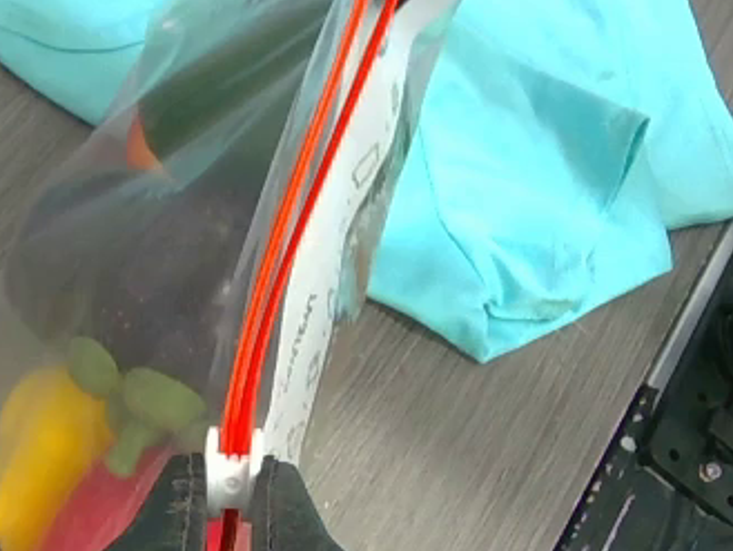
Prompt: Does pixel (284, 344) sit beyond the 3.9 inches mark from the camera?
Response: yes

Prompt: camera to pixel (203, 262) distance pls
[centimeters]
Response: 19.5 centimeters

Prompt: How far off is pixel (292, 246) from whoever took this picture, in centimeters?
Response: 15.3 centimeters

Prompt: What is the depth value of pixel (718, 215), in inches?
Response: 21.6 inches

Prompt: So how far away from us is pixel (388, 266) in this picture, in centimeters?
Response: 44.3 centimeters

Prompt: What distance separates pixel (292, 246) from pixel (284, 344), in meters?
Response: 0.018 meters

